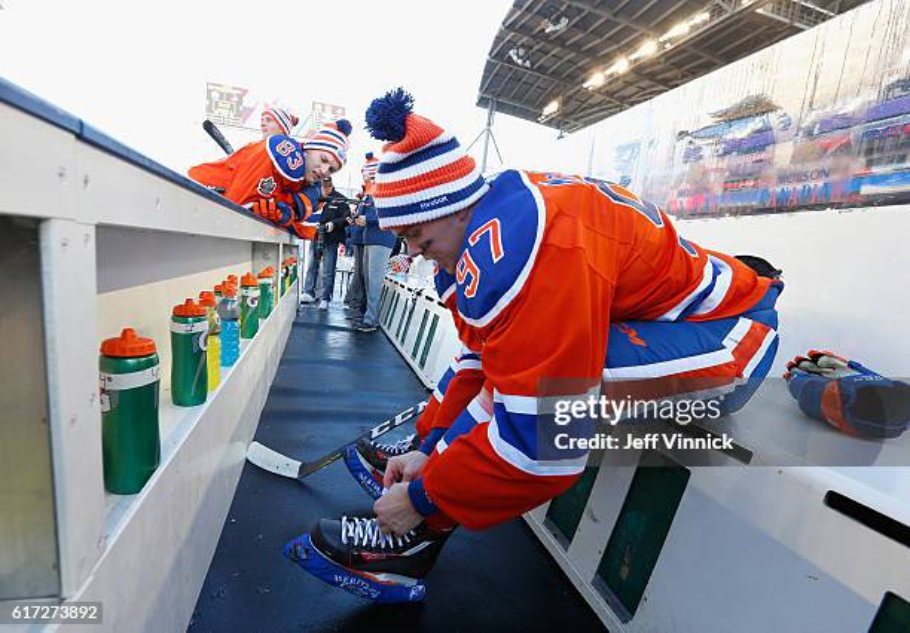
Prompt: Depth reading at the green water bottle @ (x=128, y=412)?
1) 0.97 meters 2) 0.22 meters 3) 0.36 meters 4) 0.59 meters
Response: 1

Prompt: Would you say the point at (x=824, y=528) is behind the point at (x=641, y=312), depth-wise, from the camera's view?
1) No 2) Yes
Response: 1

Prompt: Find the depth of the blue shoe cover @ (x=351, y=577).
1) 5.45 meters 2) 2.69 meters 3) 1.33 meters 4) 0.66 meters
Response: 3

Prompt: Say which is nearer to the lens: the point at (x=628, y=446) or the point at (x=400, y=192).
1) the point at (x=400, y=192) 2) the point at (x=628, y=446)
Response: 1

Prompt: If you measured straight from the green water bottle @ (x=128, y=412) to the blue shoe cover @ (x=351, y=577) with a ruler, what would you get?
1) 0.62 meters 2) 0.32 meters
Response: 1

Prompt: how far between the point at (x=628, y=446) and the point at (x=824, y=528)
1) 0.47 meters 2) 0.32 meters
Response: 1

